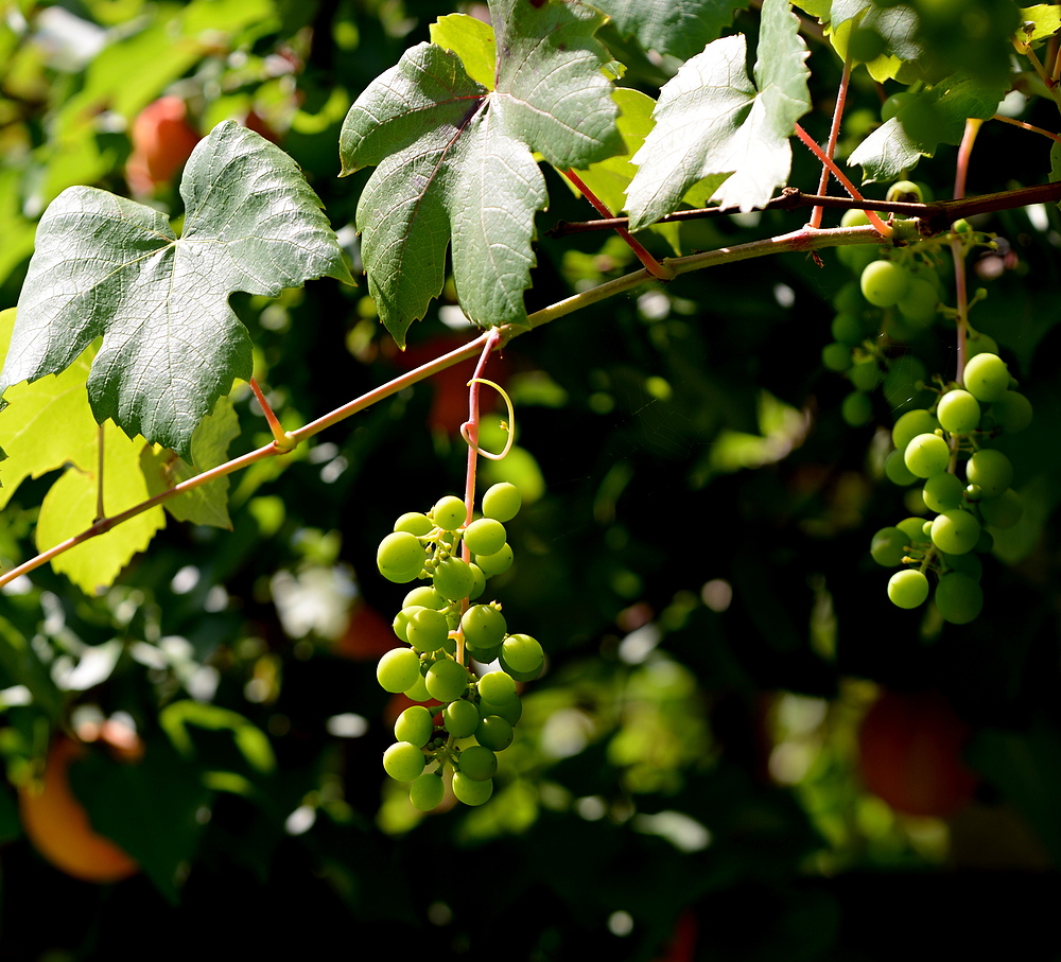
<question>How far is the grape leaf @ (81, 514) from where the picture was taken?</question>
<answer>Around 22.9 inches.</answer>
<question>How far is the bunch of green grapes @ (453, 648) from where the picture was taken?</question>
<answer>Around 18.2 inches.</answer>
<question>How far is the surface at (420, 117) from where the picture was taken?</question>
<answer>Around 19.0 inches.</answer>
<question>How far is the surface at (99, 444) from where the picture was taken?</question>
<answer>Around 21.8 inches.</answer>
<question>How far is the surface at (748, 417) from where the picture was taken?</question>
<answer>Around 27.7 inches.</answer>
